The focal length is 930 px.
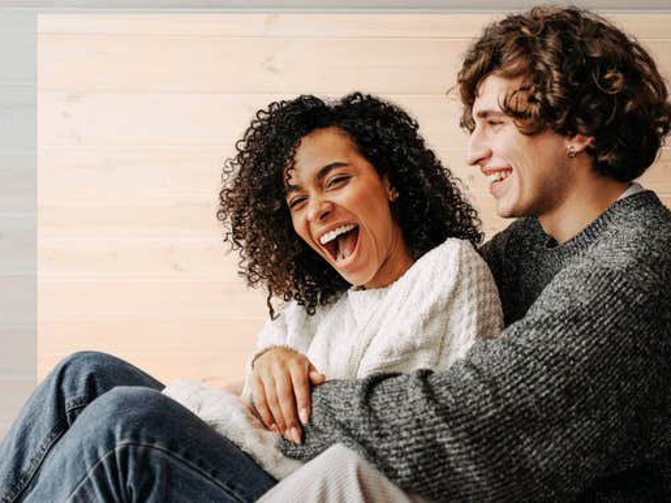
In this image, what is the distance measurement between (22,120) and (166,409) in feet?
7.08

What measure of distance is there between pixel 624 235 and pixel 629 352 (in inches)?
8.4

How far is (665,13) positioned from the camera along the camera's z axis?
2560 millimetres

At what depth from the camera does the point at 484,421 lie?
1074 millimetres

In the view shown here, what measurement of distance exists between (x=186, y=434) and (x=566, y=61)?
797 millimetres

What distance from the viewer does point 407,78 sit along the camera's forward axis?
2.60m

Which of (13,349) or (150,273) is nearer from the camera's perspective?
(150,273)

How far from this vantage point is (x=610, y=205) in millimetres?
1410

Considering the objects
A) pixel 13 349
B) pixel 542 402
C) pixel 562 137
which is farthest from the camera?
pixel 13 349

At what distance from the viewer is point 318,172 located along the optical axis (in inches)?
63.3

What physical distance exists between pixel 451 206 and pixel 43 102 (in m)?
1.39

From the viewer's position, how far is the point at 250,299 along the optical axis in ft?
8.68

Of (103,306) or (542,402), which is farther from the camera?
(103,306)

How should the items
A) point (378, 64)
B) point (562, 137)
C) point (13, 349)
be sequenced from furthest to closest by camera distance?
point (13, 349) → point (378, 64) → point (562, 137)

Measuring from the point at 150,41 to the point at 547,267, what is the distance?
1.55m

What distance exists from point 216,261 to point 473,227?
1.03 metres

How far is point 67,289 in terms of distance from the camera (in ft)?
8.62

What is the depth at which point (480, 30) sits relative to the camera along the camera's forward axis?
8.54 feet

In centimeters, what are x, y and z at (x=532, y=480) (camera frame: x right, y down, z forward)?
(23, 27, 109)

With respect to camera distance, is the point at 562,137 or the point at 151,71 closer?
the point at 562,137

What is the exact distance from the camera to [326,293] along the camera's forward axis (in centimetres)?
178

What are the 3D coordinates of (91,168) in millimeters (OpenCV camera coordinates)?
(-672, -229, 2620)

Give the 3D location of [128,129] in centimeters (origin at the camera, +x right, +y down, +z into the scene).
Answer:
(-57, -34, 263)
